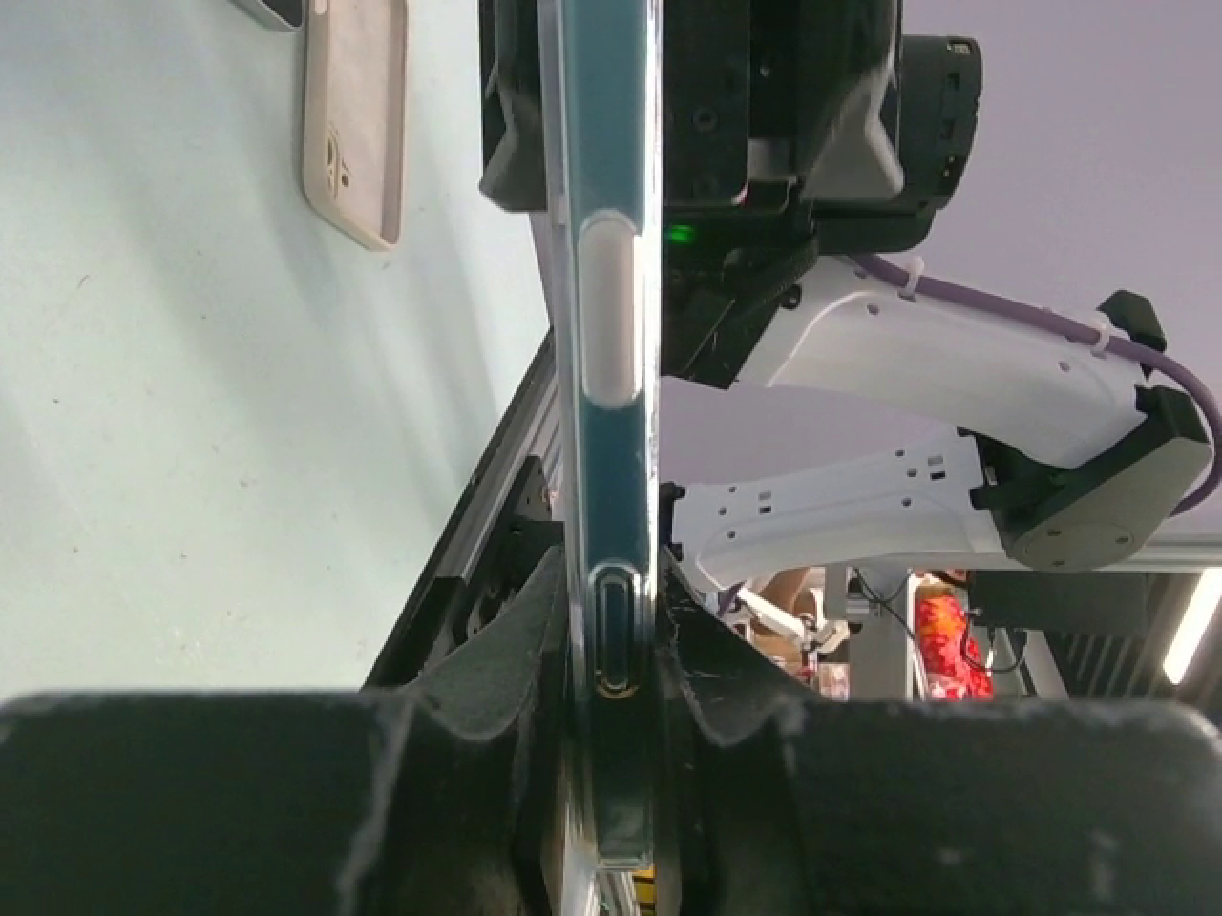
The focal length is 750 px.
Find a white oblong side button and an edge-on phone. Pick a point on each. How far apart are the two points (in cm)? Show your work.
White oblong side button: at (611, 306), depth ≈ 8.3 cm
Edge-on phone: at (608, 478), depth ≈ 9.1 cm
Offset across the image ≈ 1.9 cm
Depth offset = 9.1 - 8.3 = 0.8 cm
Straight-line distance = √(offset across the image² + depth offset²) = √(1.9² + 0.8²) = 2.1 cm
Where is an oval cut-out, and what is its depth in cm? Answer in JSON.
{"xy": [615, 640], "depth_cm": 9.9}
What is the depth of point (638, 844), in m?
0.110
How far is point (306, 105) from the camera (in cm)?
32.9
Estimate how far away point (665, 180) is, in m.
0.177
